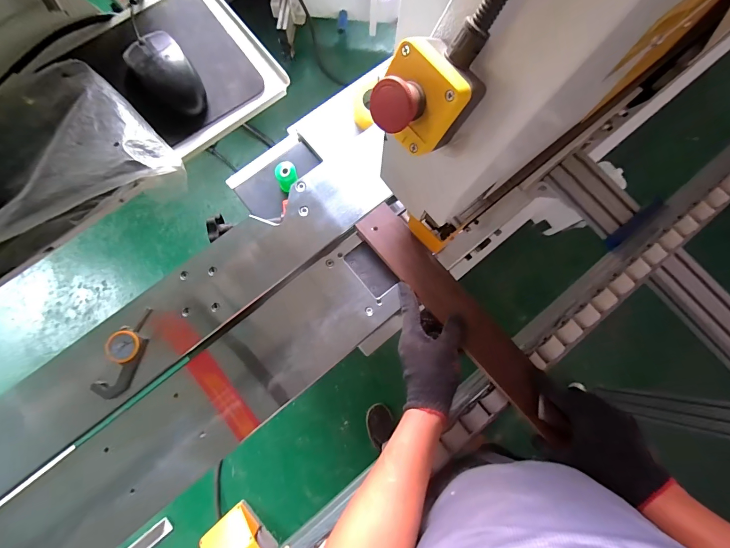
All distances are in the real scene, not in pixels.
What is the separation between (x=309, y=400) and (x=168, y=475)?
34.01 inches

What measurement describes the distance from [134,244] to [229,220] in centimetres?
39.7

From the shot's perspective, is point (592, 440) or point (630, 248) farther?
point (630, 248)

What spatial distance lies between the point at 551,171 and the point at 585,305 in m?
0.329

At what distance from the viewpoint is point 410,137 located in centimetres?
30.5

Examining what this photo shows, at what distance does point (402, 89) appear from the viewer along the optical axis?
26.0 cm

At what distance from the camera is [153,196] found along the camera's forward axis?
401mm

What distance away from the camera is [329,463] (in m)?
1.303

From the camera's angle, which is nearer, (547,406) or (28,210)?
(28,210)

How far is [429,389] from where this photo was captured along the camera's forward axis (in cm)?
44.6

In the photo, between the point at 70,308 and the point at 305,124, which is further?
the point at 70,308

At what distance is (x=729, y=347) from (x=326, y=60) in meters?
1.836

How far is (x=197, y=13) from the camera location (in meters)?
0.439

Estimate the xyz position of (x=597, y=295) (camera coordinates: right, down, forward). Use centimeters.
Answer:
(35.8, 3.3, 54.4)

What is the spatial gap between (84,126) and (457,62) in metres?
0.374

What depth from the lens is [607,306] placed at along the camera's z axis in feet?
1.744

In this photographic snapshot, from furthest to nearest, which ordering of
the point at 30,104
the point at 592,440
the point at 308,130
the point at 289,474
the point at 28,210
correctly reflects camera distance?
the point at 289,474, the point at 308,130, the point at 592,440, the point at 30,104, the point at 28,210

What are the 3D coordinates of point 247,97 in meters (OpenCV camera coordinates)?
(-0.138, -0.207, 0.419)

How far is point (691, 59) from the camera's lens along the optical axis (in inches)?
23.00

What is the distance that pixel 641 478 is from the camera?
0.415 meters

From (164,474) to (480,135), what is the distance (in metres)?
0.568

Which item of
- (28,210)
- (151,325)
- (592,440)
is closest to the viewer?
(28,210)

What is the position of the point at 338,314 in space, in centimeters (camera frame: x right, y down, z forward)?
(-3.8, 6.0, 52.0)
